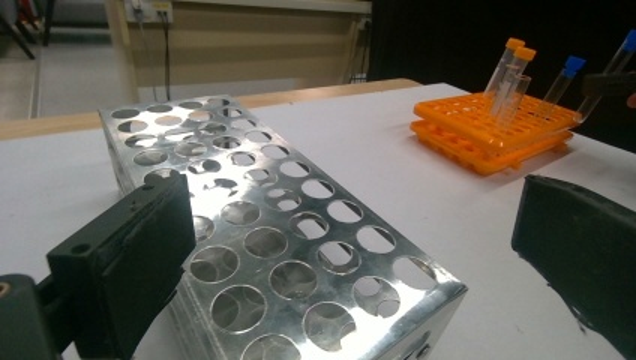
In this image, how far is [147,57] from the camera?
1.389 m

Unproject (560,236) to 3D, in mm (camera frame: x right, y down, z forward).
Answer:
(59, 14, 78)

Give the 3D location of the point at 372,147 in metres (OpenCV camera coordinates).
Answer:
(0.069, -0.040, 0.405)

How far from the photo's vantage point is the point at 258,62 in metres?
1.682

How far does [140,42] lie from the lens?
4.410 ft

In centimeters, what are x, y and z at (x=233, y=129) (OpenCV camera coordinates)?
(-6.0, -3.6, 23.4)

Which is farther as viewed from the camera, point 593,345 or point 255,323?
point 593,345

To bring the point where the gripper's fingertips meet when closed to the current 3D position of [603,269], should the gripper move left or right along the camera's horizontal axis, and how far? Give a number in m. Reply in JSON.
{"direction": "right", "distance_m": 0.051}

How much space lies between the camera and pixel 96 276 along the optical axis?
0.055 metres

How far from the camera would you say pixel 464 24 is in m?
1.269

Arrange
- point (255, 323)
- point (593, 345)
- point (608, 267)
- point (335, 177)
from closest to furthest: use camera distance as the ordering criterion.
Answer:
point (608, 267) < point (255, 323) < point (593, 345) < point (335, 177)

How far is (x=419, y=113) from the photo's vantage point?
40.8 cm

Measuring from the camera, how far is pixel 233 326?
0.110 meters

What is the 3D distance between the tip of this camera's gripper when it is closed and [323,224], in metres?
0.053

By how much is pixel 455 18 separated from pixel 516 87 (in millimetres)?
1177

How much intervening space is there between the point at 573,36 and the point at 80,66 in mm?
3125

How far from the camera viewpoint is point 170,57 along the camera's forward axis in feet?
4.720

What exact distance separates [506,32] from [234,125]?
1260mm

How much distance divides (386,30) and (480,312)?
4.853 ft

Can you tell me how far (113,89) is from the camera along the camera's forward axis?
2.231 m

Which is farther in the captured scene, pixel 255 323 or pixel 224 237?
pixel 224 237

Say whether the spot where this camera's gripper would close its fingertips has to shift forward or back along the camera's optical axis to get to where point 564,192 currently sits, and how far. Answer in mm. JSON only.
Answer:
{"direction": "back", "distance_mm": 34}

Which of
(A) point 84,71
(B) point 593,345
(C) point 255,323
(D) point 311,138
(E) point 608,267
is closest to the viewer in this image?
(E) point 608,267

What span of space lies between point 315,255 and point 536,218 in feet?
0.278

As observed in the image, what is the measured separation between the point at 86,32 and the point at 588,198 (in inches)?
175.73

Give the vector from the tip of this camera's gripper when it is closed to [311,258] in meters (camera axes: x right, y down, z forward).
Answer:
(-0.013, 0.032, 0.029)

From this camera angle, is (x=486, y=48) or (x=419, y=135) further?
(x=486, y=48)
